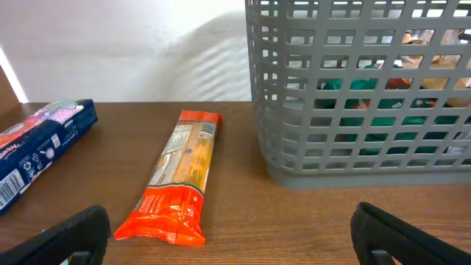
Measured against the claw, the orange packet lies left.
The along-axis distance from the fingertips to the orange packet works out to 5.0 in.
